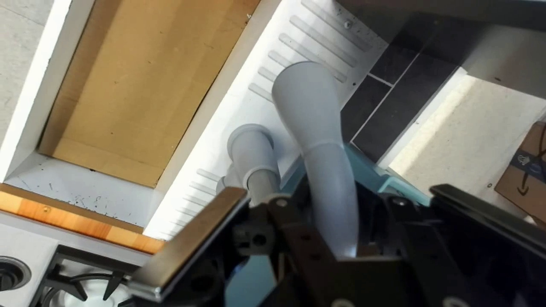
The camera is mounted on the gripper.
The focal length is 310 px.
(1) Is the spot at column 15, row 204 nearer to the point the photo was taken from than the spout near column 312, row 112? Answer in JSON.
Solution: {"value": false}
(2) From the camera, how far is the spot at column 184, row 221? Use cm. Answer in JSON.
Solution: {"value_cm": 37.7}
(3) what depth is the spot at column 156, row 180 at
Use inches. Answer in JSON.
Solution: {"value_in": 17.7}
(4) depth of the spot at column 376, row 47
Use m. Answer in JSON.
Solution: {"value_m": 0.318}
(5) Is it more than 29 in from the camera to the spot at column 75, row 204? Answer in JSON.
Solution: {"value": false}
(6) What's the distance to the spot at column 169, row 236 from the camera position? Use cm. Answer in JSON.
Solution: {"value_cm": 38.1}
